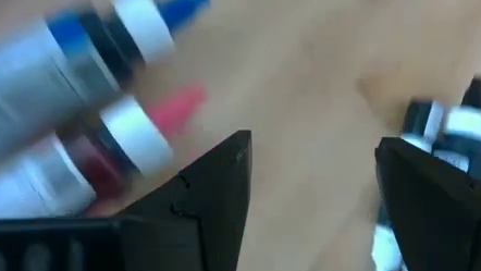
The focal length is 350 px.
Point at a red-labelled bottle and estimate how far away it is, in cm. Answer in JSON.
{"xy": [77, 170], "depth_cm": 12.0}
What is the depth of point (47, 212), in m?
0.115
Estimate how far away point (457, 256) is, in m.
0.066
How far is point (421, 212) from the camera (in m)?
0.079
